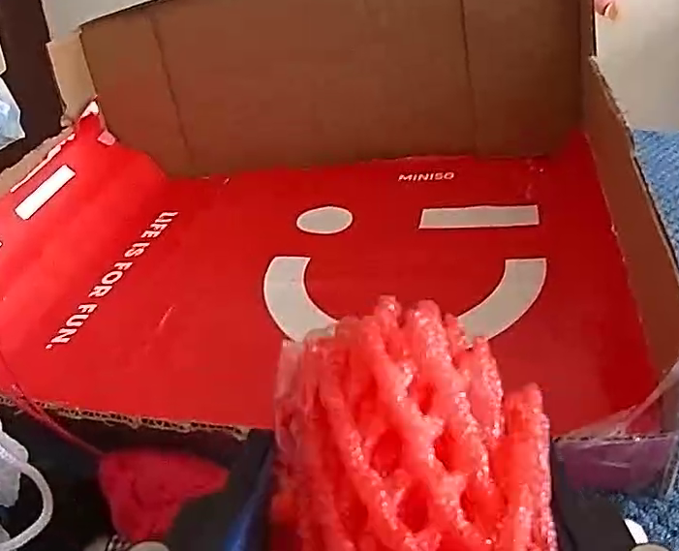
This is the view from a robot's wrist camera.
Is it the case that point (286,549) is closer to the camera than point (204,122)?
yes
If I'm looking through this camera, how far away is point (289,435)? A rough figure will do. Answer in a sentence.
It's roughly 10 centimetres from the lens.
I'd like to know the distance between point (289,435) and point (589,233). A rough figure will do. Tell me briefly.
About 21 centimetres, straight-line.
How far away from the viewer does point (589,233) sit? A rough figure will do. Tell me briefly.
26 centimetres.
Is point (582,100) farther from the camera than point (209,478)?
yes
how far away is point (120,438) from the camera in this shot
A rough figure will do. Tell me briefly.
About 18 centimetres.
